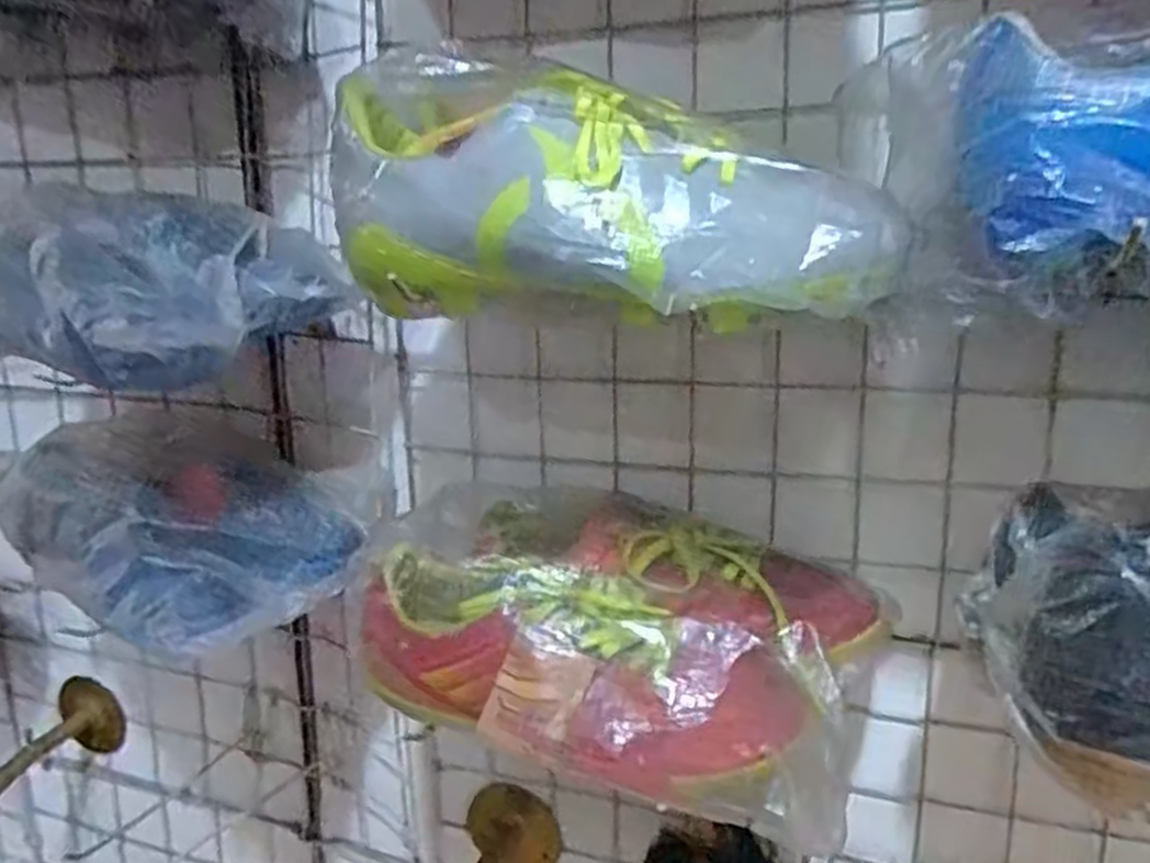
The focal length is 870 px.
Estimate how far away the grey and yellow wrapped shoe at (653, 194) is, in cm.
35.6
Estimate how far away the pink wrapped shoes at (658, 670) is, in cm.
44.4
